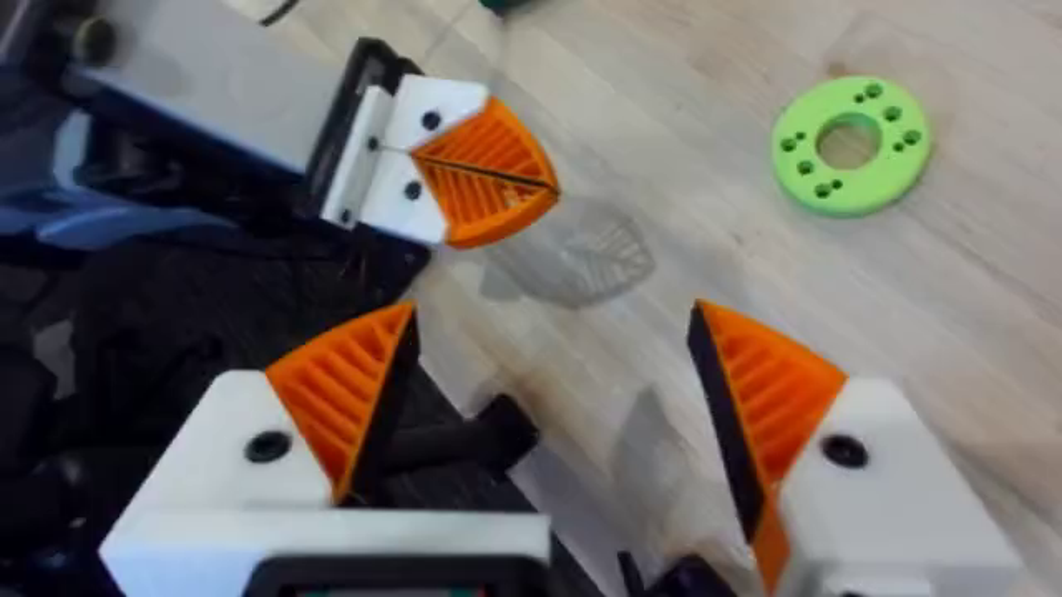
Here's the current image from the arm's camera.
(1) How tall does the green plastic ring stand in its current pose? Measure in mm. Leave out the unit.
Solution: 21
